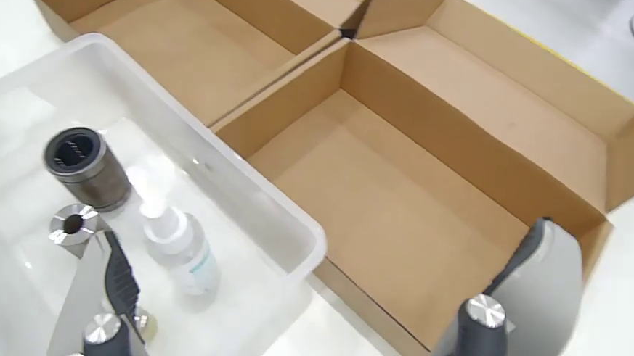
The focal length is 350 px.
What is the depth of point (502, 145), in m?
0.335
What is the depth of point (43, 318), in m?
0.282
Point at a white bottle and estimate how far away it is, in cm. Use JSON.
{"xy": [173, 234], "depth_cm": 21.2}
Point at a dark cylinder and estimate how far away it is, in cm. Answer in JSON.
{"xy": [106, 191], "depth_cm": 31.4}
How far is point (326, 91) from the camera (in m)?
0.413
